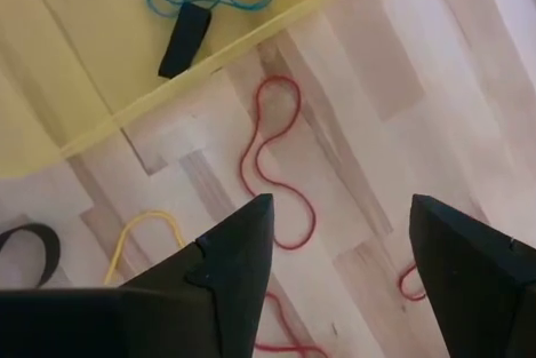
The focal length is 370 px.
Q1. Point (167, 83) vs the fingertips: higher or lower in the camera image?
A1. higher

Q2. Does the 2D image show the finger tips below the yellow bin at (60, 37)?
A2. yes

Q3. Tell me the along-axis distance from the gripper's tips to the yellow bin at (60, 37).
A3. 177 mm

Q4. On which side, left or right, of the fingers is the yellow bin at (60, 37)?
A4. left

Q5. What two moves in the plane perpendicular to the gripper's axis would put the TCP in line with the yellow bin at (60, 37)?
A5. 191 mm left and 40 mm up

